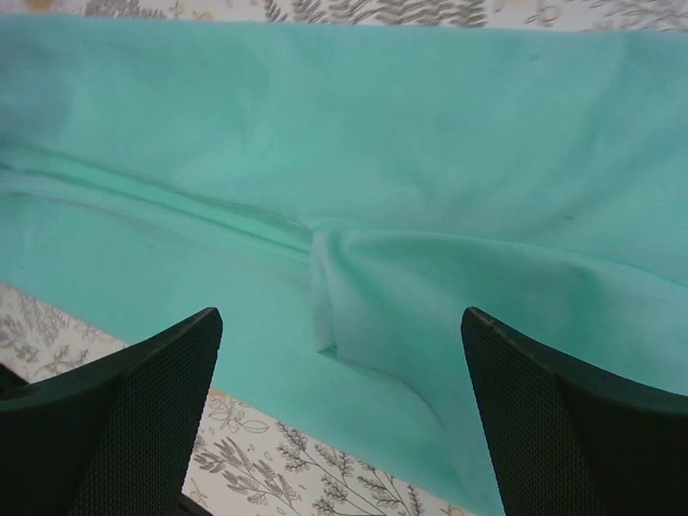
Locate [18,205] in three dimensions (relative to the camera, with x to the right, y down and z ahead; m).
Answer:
(-0.287, -0.050, 0.367)

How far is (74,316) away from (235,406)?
174 mm

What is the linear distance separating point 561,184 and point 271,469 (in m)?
0.238

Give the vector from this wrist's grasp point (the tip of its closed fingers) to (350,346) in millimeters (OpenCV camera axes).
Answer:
(5, 26, 77)

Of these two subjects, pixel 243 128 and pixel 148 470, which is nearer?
pixel 148 470

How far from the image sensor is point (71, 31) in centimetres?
31.7

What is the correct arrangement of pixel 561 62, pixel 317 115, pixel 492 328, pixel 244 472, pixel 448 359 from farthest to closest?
1. pixel 244 472
2. pixel 317 115
3. pixel 448 359
4. pixel 561 62
5. pixel 492 328

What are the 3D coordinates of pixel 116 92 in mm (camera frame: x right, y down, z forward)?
(-165, -123, 302)

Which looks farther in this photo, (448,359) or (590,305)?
(448,359)

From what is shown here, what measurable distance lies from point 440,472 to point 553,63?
20.7cm

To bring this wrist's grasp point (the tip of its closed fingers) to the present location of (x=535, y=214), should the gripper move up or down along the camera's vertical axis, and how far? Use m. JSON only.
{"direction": "up", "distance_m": 0.041}

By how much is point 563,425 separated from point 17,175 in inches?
17.56

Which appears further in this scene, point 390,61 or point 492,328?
point 390,61

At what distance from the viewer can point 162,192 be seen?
0.954 feet

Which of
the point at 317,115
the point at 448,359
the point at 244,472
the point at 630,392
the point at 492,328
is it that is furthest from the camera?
the point at 244,472

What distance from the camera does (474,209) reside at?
8.02 inches

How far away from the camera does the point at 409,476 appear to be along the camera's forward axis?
9.10 inches

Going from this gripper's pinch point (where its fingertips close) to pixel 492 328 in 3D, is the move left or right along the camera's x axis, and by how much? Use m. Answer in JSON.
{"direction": "right", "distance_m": 0.044}

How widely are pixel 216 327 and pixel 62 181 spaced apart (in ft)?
0.922

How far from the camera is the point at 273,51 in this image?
243 millimetres

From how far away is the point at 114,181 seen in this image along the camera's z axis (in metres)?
0.311

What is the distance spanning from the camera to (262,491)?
0.277m

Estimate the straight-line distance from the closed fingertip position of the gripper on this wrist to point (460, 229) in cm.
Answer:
8.9

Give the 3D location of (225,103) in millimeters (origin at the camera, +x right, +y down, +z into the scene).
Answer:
(-74, -99, 261)

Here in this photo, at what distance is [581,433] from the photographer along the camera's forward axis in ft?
0.242

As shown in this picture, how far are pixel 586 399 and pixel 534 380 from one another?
0.063ft

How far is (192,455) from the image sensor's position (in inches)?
11.88
